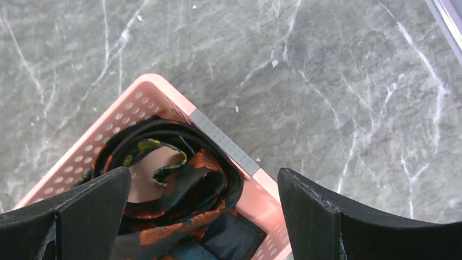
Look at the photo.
- range to the basket at (134, 101) from gripper tips: 15 cm
